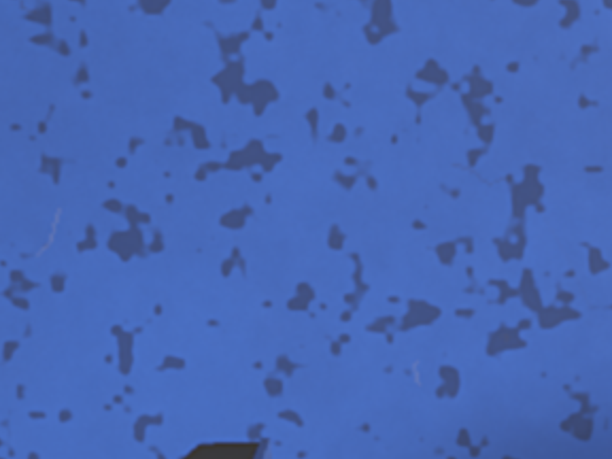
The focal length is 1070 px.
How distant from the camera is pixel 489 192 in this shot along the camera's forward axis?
19.6 centimetres

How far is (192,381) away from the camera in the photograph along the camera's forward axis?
0.701 ft

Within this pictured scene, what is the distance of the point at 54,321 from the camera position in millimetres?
215

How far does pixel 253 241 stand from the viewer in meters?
0.205

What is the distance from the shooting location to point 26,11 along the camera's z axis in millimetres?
201

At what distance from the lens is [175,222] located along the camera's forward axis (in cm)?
20.7
